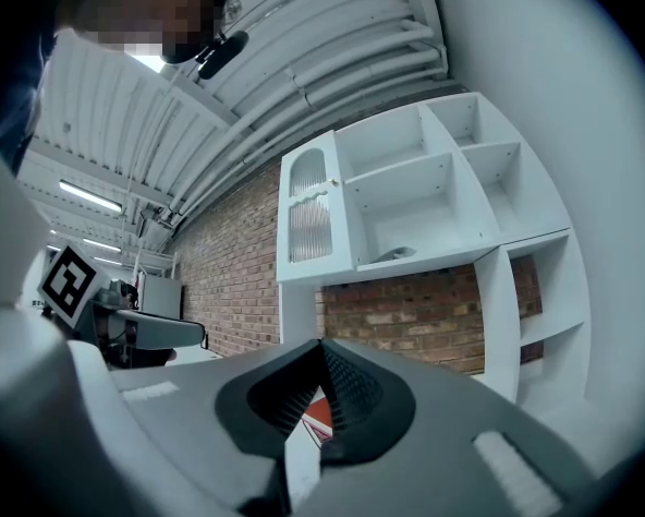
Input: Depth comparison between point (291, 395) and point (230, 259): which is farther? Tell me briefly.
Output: Of point (291, 395) and point (230, 259), the more distant from the viewpoint is point (230, 259).
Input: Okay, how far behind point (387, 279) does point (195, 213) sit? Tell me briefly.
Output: Relative to point (387, 279), point (195, 213) is further back by 138cm.
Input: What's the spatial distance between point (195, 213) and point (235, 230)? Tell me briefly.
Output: From point (195, 213) to point (235, 230) it is 140cm.
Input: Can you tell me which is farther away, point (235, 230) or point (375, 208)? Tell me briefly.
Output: For point (235, 230) versus point (375, 208), the deeper object is point (235, 230).
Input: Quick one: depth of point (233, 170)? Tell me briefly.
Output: In camera coordinates, point (233, 170) has a depth of 139cm.
